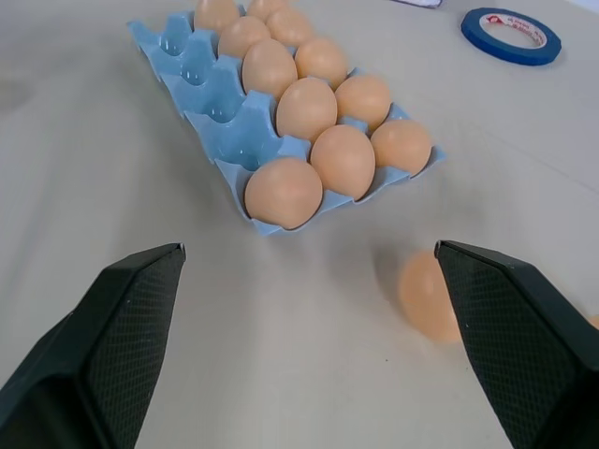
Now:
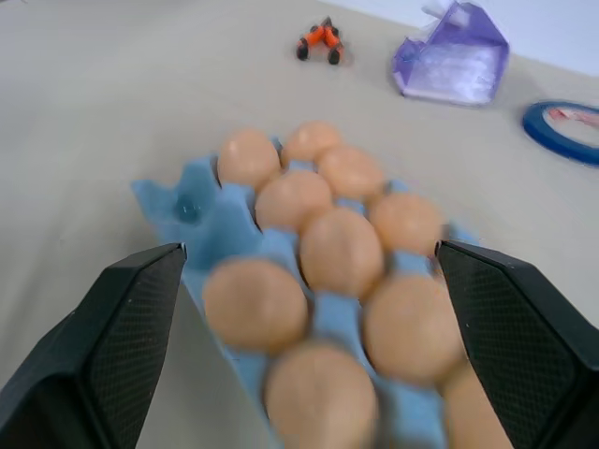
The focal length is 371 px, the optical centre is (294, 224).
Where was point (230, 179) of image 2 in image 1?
[202, 26]
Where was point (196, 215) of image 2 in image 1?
[175, 55]
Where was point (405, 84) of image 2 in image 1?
out of view
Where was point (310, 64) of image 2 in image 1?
out of view
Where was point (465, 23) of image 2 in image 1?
out of view
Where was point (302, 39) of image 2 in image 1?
out of view
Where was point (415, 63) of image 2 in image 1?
out of view
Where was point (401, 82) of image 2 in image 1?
out of view
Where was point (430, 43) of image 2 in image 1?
out of view
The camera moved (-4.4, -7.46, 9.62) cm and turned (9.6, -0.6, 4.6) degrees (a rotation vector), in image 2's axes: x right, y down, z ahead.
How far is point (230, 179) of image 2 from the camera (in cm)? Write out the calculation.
In image 1: (202, 26)
Lens distortion: small
With the camera's turn undone = (202, 26) rotated by (-9.6, 0.6, -4.6) degrees = (200, 107)
Parallax in y = 107 − 179 = -72 px
Pixels from centre = 107 − 224 = -117 px
Depth = (focal length × move down − pixels from centre × move ahead) / parallax = (371 × (-7.46) − (-117) × 9.62) / (-72) = (-2767.66 − (-1125.54)) / (-72) = -1642.12 / (-72) = 22.8 cm
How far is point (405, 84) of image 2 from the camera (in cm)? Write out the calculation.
In image 1: out of view, so can't triangulate
Depth ≈ 40.2 cm
